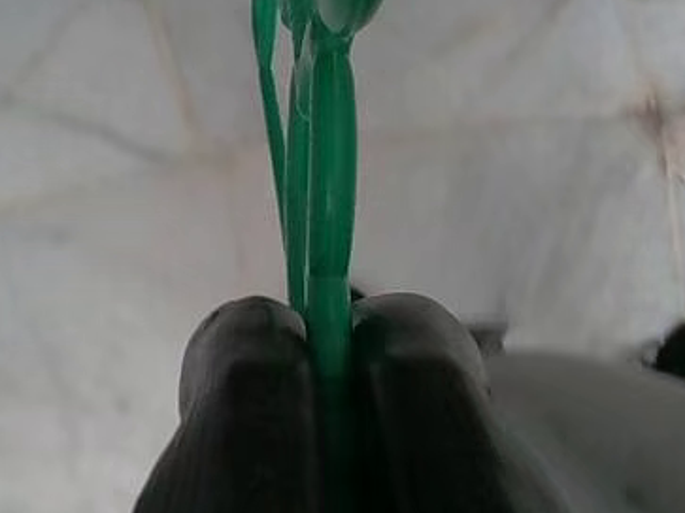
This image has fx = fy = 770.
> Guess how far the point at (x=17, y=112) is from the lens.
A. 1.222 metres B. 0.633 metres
B.
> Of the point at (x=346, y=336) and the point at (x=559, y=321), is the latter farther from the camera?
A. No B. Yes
B.
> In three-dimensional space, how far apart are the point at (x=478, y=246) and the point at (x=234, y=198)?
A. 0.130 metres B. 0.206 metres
B.
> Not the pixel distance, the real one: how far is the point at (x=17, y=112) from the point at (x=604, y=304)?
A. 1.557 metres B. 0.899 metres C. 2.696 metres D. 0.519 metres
D.
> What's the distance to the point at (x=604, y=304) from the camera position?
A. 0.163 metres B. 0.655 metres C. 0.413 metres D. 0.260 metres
B.
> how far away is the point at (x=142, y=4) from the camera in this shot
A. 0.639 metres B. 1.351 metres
A.
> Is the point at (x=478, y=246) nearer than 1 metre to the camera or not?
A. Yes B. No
A.
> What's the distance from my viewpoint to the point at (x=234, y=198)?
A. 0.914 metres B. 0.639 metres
B.
